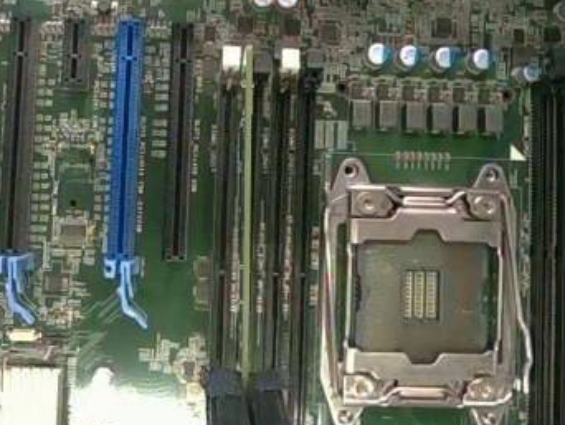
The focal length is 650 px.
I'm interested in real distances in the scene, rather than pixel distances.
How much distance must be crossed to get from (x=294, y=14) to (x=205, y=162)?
7.0 centimetres

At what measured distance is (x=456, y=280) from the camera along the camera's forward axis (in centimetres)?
26.6

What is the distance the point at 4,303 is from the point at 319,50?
15.8cm

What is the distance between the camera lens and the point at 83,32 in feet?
0.794

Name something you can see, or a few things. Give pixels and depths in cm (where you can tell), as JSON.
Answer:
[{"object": "ram", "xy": [246, 222]}, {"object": "empty CPU socket", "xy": [420, 298], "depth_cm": 26.5}]

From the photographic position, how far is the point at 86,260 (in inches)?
9.80

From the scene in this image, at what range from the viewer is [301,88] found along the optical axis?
252mm

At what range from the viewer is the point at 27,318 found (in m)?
0.231

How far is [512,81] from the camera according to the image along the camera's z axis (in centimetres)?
27.0

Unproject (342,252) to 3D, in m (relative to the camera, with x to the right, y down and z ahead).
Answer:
(0.023, 0.015, 0.260)

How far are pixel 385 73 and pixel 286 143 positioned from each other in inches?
1.93

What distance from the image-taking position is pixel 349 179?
261mm

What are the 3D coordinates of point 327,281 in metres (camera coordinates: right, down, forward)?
(0.017, 0.026, 0.259)

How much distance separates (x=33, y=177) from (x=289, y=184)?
0.328 ft

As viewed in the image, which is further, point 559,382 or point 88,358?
point 559,382

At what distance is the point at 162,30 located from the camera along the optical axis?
9.84 inches

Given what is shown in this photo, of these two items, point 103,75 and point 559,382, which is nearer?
point 103,75
